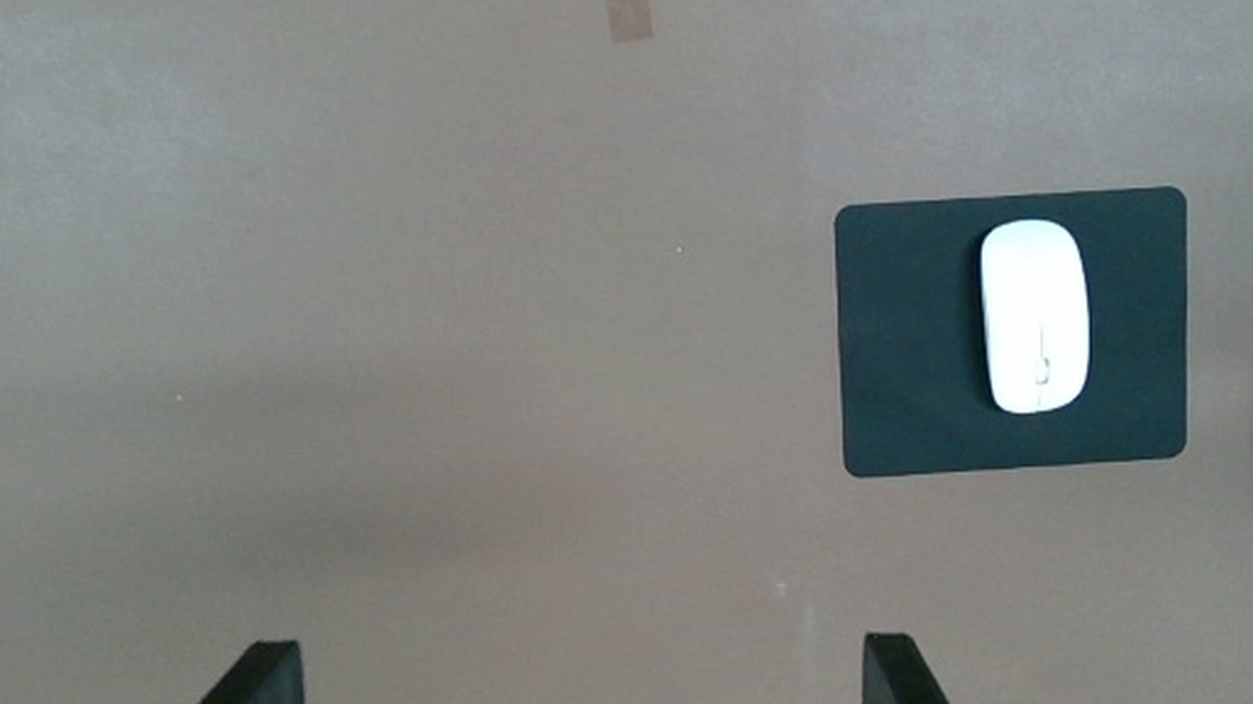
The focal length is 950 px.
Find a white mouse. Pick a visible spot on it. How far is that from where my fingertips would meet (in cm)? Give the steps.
Where the fingertips would meet: pixel (588, 654), depth ≈ 16.4 cm
White mouse: pixel (1034, 272), depth ≈ 53.5 cm
Forward = object depth - fingertip depth = 53.5 - 16.4 = 37.1 cm
Right of the fingertips ≈ 23.0 cm
Down from the fingertips ≈ -7.6 cm
Total distance = √(forward² + right² + down²) = √(37.1² + 23.0² + (-7.6)²) = 44.3 cm
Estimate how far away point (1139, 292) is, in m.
0.553
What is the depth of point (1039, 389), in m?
0.541
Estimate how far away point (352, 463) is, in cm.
56.1
